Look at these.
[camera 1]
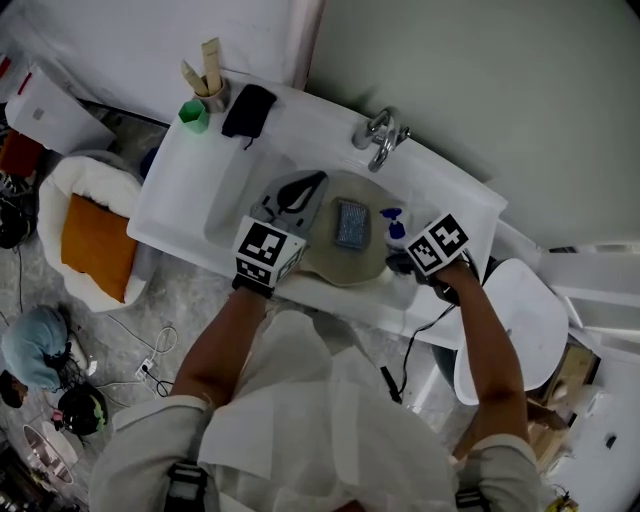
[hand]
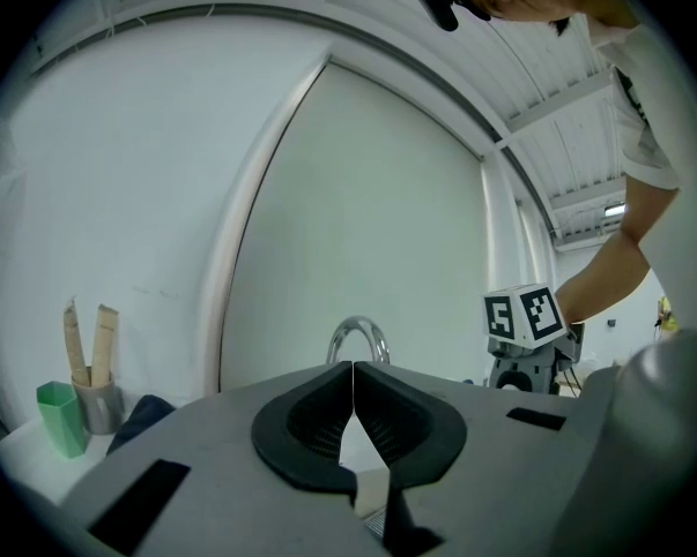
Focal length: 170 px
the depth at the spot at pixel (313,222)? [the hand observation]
Estimated at 0.524 meters.

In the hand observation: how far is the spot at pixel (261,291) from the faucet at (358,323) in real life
It comes to 0.315 meters.

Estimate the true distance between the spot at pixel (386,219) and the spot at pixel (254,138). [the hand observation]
Around 0.507 meters.

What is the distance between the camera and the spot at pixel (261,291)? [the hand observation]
The camera is 0.441 meters from the spot at pixel (261,291).

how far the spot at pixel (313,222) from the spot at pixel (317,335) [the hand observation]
Approximately 0.339 meters.

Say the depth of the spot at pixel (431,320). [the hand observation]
Approximately 0.679 meters.

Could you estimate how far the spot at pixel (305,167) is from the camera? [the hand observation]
Looks like 0.534 meters.

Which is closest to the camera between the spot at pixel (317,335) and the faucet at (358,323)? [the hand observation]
The closer one is the faucet at (358,323).

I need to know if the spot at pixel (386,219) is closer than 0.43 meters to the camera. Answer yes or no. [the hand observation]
no

